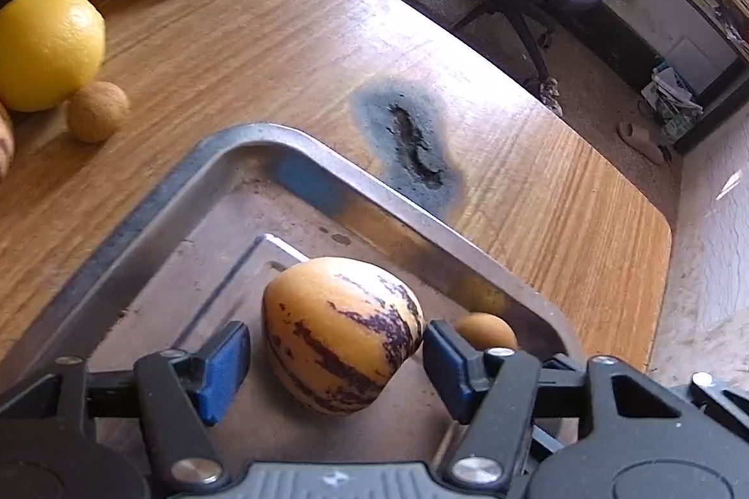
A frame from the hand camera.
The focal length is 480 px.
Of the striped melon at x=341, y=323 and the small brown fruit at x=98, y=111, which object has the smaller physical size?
The small brown fruit.
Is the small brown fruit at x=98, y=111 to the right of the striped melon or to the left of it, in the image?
Left.
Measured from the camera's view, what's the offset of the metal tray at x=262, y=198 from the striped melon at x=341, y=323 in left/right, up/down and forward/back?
3 cm to the left, then 4 cm up, then 7 cm forward.
